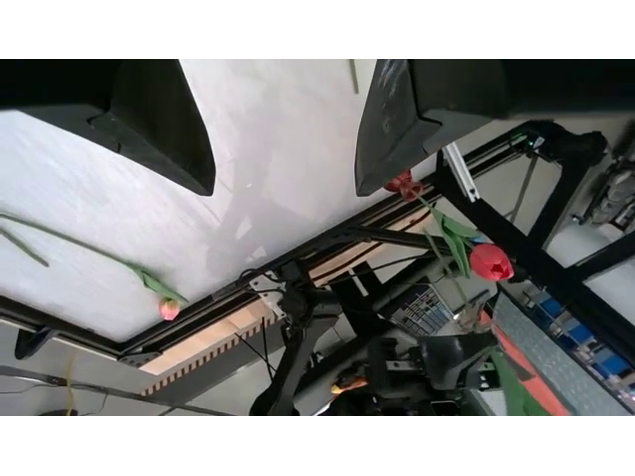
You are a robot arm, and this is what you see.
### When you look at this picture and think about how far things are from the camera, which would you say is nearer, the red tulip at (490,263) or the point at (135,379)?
The red tulip at (490,263)

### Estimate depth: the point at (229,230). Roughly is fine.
55cm

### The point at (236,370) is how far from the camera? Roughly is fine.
319cm

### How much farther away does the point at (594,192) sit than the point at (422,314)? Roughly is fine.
252cm

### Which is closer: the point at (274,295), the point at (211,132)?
The point at (211,132)

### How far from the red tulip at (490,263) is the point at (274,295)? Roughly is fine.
47cm

